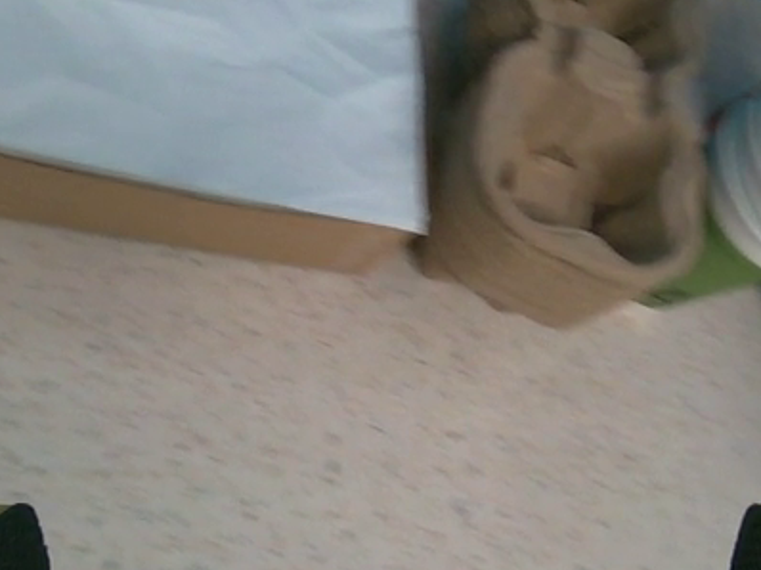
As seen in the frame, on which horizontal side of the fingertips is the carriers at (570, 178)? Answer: right
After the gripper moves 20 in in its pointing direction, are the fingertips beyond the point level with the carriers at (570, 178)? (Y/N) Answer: Y
